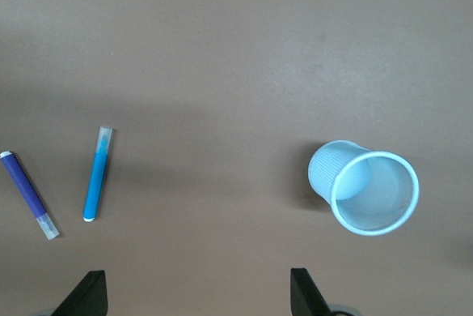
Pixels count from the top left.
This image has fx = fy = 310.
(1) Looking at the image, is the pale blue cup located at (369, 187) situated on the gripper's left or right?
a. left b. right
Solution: b
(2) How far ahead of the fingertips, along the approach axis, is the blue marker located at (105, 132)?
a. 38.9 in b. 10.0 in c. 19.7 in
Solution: b
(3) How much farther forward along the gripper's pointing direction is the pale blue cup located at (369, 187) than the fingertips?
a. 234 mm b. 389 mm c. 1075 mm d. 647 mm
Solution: a
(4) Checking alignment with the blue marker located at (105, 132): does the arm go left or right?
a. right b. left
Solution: b
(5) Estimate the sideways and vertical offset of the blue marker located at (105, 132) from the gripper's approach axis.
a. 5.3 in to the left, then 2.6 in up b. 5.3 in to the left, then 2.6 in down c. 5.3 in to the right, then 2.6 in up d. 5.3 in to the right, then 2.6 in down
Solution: a
